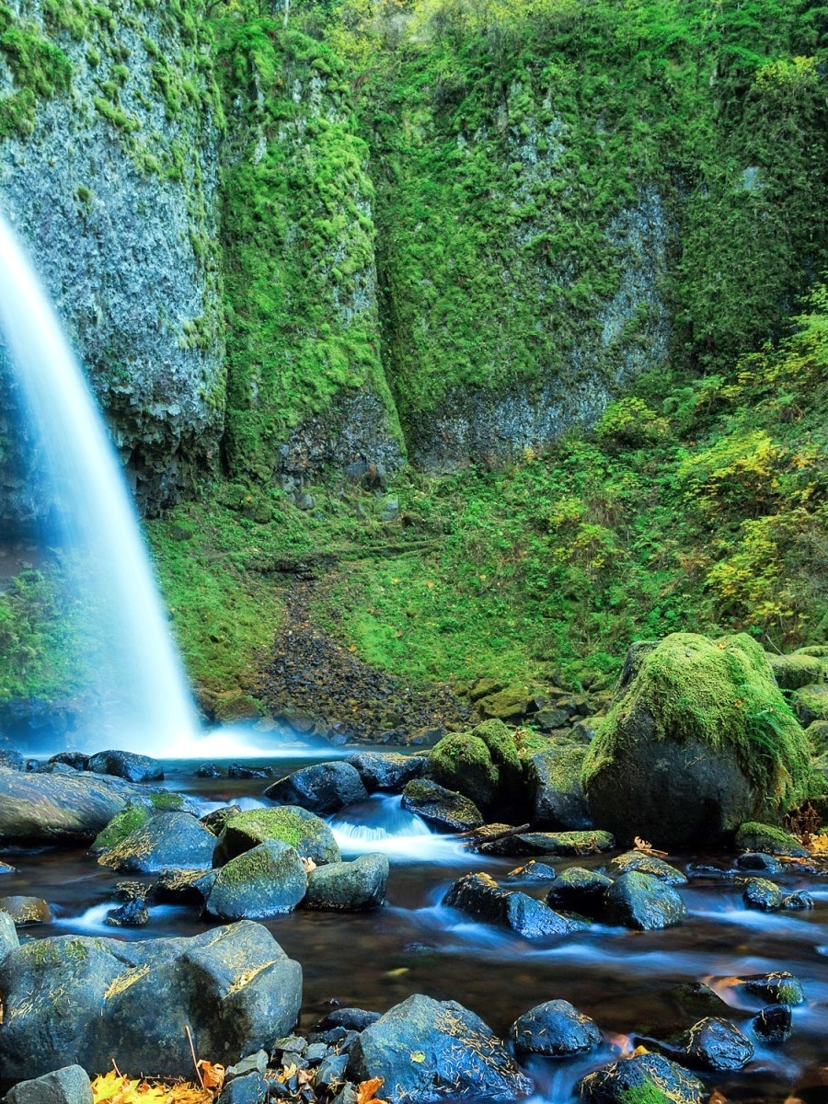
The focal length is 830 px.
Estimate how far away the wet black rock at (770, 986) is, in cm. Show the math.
Edge pixels: (743, 984), (803, 990)
Real span ≈ 27.5 cm
Apparent span = √((803 − 743)² + (990 − 984)²) = 60 px
Depth = focal length × real span / apparent span = 830 × 27.5 / 60 = 380.4 cm
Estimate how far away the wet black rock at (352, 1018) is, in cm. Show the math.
Edge pixels: (313, 1028), (381, 1015)
Real span ≈ 28.9 cm
Apparent span = √((381 − 313)² + (1028 − 1015)²) = 69 px
Depth = focal length × real span / apparent span = 830 × 28.9 / 69 = 347.6 cm
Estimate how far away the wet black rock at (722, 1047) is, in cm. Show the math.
Edge pixels: (681, 1046), (754, 1046)
Real span ≈ 28.7 cm
Apparent span = 754 − 681 = 73 px
Depth = focal length × real span / apparent span = 830 × 28.7 / 73 = 326.3 cm
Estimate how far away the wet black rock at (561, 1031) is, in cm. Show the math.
Edge pixels: (508, 1032), (601, 1033)
Real span ≈ 37.7 cm
Apparent span = √((601 − 508)² + (1033 − 1032)²) = 93 px
Depth = focal length × real span / apparent span = 830 × 37.7 / 93 = 336.5 cm
